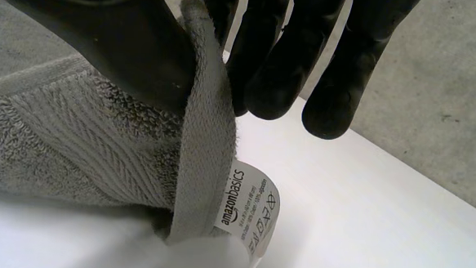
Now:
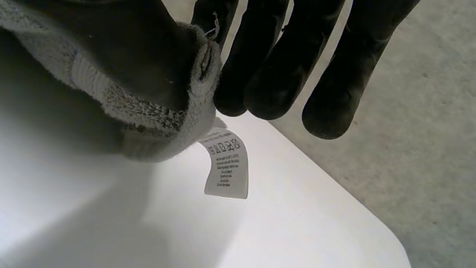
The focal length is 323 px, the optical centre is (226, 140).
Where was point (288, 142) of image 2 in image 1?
[381, 150]
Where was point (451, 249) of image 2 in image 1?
out of view
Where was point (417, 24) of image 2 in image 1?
out of view
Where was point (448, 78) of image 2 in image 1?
out of view
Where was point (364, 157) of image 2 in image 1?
[474, 157]
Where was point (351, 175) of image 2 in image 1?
[460, 178]
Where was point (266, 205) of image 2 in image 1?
[377, 214]
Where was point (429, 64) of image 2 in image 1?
out of view
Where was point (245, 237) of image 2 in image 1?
[365, 247]
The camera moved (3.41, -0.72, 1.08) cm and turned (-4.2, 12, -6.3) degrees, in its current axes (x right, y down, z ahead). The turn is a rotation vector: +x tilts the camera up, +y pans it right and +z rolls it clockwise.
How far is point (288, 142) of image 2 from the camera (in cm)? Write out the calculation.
In image 1: (381, 150)
Lens distortion: small
Without the rotation = (381, 150) rotated by (4.2, -12, 6.3) degrees = (304, 139)
Shift in x = 304 - 288 = 16 px
Pixels from centre = 304 - 226 = 78 px
Depth = (focal length * move right - pixels from centre * move ahead) / shift = (323 * 3.41 - 78 * 1.08) / 16 = (1101.43 - 84.24) / 16 = 1017.19 / 16 = 63.6 cm
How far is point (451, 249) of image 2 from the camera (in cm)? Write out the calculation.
In image 1: out of view, so can't triangulate
Depth ~ 60.2 cm
